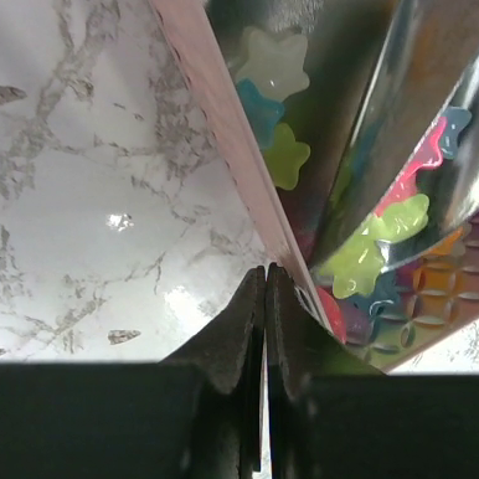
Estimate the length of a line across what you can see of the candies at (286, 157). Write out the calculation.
Actual size ≈ 1.2 cm
Edges: (267, 149), (303, 164)
Size in pixels = √((303 - 267)² + (164 - 149)²) = 39 px
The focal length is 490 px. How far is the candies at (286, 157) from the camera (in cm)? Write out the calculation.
Depth = focal length · actual size / size in pixels = 490 · 1.2 / 39 = 15.1 cm
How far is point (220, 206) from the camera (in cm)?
15.9
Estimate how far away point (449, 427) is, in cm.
3.2
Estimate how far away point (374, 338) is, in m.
0.159
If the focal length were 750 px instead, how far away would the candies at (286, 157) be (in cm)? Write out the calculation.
Depth = focal length · actual size / size in pixels = 750 · 1.2 / 39 = 23.1 cm
